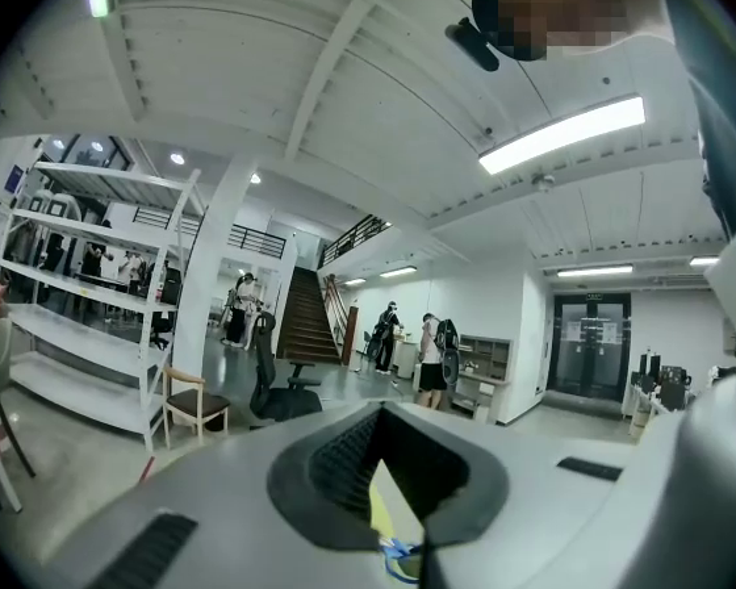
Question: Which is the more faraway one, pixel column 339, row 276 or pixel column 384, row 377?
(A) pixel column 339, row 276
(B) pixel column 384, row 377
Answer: A

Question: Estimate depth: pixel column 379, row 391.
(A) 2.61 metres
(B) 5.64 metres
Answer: A

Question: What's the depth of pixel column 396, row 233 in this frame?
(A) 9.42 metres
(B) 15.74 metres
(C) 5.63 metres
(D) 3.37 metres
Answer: D

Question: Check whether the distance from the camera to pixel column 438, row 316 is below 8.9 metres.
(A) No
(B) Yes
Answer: B

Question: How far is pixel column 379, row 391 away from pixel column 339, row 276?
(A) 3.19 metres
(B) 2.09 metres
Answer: A

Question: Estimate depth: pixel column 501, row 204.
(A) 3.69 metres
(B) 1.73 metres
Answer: B

